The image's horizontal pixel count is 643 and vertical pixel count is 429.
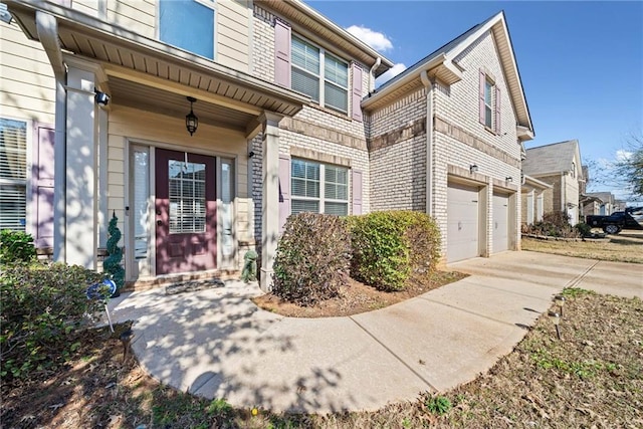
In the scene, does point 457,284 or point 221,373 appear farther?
point 457,284

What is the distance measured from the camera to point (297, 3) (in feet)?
18.4

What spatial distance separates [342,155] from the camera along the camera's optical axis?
6.78 m

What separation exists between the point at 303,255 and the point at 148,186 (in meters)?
3.16

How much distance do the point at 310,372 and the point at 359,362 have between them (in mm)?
485

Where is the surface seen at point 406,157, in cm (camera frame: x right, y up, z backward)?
(225, 152, -652)

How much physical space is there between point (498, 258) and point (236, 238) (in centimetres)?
797

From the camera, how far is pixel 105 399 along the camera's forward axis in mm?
1866

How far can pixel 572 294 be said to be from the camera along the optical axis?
435 centimetres

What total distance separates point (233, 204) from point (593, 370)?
5.57 metres

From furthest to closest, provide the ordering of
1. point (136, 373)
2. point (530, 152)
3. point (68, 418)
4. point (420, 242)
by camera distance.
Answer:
point (530, 152)
point (420, 242)
point (136, 373)
point (68, 418)

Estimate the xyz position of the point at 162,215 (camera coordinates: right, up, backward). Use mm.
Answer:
(-2939, -19, -4535)

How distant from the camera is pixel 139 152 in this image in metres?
4.43

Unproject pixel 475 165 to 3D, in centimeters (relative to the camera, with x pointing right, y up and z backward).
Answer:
(454, 145, -724)

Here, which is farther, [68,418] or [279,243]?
[279,243]

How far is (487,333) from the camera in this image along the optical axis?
9.75 feet

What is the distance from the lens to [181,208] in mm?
4730

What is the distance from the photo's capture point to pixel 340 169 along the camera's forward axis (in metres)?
6.87

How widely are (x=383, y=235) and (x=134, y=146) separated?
4760 mm

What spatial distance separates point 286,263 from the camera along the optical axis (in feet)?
12.8

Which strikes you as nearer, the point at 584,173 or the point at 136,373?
the point at 136,373

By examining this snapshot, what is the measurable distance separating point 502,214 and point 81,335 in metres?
11.9

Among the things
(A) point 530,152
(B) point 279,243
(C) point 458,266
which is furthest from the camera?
(A) point 530,152
